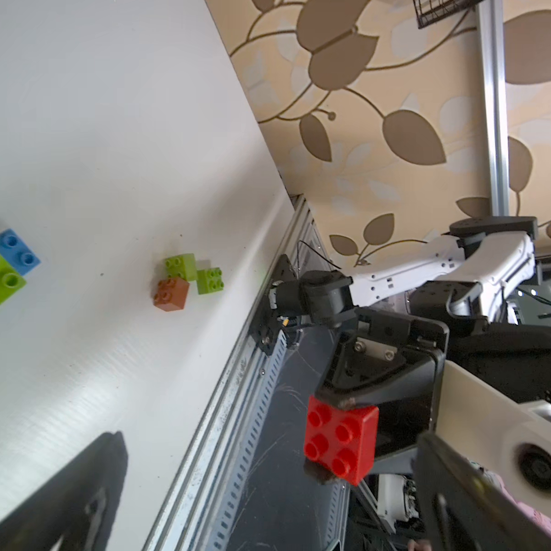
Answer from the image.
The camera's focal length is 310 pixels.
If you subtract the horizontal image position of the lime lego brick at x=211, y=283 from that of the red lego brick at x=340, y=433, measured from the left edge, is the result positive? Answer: yes
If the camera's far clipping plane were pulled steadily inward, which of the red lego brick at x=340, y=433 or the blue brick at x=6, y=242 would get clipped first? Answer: the blue brick
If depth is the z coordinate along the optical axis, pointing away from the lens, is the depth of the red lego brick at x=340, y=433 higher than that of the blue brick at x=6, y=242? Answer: no
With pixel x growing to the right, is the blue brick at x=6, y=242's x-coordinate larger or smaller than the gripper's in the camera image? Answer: smaller
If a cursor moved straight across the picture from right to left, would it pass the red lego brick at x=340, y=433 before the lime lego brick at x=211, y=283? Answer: yes
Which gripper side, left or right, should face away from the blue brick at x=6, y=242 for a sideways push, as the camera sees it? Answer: right
